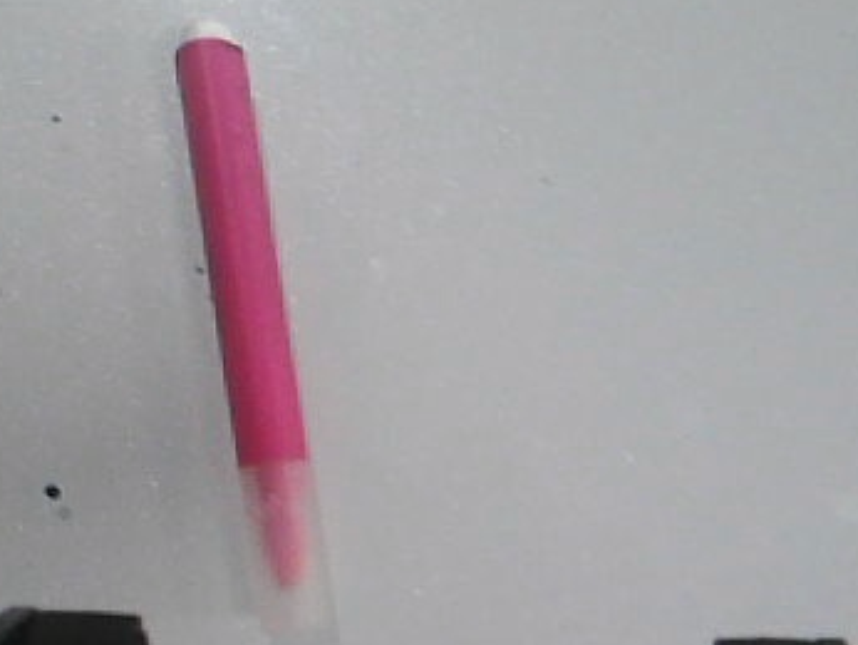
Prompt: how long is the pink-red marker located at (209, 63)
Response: It's 14.0 cm long.

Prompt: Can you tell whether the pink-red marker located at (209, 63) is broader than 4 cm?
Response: no

